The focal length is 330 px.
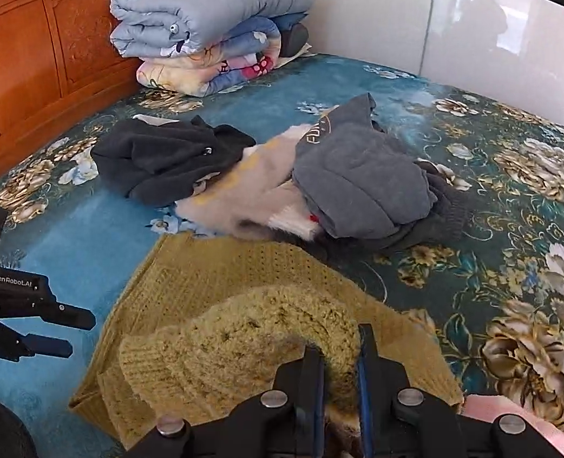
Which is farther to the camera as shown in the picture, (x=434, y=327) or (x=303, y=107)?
(x=303, y=107)

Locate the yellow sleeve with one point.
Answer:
[250, 337]

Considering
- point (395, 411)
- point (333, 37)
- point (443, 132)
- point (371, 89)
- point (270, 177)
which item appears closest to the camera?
point (395, 411)

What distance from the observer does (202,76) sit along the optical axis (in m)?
0.995

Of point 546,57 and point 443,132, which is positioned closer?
point 443,132

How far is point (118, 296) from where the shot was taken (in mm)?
440

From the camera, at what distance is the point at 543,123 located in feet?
3.137

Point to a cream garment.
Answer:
(250, 196)

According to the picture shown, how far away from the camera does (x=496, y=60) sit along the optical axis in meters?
1.196

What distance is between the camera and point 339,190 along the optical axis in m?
0.423

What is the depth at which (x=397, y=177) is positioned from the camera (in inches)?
17.51

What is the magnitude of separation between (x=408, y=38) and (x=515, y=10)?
570 mm

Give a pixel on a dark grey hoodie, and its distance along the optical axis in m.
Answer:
(164, 158), 0.552 m

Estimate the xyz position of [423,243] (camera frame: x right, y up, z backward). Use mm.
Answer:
(220, -21, -487)

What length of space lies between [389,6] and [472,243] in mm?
1422

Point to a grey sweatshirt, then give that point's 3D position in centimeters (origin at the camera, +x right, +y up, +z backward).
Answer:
[364, 180], at (11.0, 6.6, -43.7)

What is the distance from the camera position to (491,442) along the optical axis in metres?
0.054

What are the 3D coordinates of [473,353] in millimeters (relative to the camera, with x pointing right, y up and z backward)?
(230, -152, -334)

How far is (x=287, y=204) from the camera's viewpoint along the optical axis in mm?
433

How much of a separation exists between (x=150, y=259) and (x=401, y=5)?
1595 millimetres

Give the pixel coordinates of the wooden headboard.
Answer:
[12, 56]

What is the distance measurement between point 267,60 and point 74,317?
3.993ft
